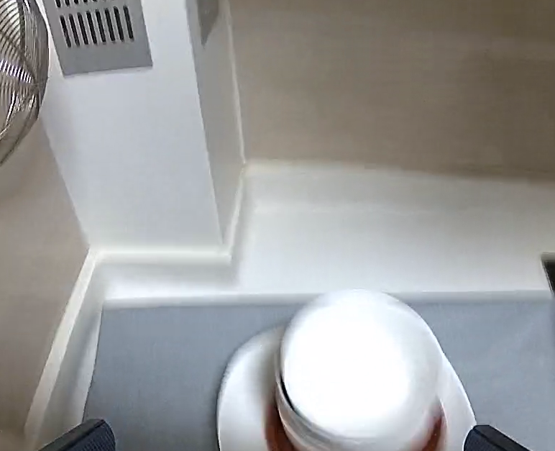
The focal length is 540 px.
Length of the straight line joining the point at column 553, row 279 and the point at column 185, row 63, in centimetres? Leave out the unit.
45
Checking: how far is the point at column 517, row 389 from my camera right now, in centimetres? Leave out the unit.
45
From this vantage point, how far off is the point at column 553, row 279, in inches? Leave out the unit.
22
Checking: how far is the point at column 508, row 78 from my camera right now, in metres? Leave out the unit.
0.53
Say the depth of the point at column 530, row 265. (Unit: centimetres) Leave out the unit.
57
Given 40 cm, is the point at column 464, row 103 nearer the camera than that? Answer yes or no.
No
